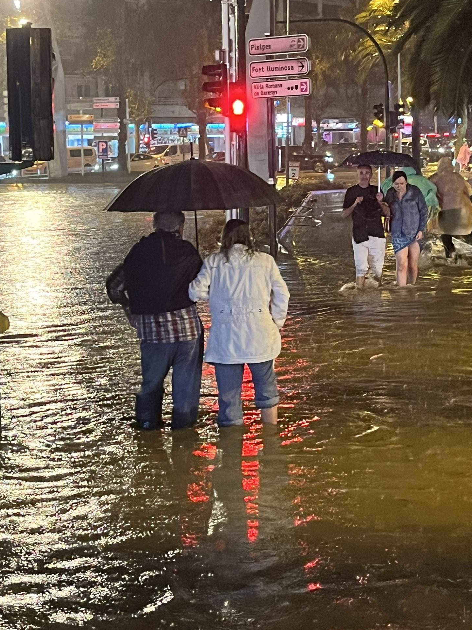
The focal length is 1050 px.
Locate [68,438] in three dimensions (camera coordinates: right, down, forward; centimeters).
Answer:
(-115, 85, 727)

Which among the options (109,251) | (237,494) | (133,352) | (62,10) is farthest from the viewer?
(62,10)

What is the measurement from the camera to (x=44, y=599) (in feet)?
15.1

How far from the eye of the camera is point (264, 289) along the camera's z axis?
684 centimetres

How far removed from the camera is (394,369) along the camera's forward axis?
9.19 meters

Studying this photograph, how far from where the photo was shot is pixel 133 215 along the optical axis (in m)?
28.9

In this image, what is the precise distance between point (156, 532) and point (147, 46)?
178ft

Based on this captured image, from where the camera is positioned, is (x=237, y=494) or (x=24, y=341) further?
(x=24, y=341)

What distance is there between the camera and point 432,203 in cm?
1509

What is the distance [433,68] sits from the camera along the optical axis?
68.1 feet

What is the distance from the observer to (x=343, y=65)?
62.1 meters

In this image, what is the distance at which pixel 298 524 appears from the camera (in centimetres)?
547

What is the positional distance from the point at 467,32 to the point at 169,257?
14898mm

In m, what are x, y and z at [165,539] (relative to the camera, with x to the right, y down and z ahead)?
(-0.36, 1.13, 5.31)

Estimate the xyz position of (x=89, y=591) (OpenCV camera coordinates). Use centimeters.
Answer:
(-65, 122, 466)

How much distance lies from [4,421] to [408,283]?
25.6 feet

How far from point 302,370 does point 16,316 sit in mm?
4515

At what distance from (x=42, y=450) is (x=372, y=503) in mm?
2375

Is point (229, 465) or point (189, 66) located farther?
point (189, 66)

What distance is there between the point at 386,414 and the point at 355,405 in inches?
15.4

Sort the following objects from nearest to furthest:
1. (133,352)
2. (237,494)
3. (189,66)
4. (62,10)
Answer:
(237,494) → (133,352) → (189,66) → (62,10)

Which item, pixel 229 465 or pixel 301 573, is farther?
pixel 229 465

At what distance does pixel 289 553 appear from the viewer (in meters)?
5.05
